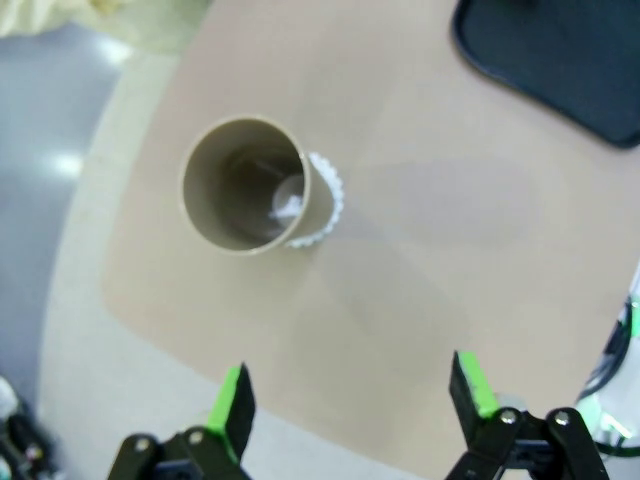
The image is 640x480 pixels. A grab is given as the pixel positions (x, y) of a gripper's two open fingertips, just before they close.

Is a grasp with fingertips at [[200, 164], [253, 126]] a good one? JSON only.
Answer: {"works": false, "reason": "finger_hits_object"}

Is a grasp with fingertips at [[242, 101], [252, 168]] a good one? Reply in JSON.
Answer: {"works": true}

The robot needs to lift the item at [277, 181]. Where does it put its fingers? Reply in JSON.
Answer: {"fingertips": [[293, 199], [334, 208]]}

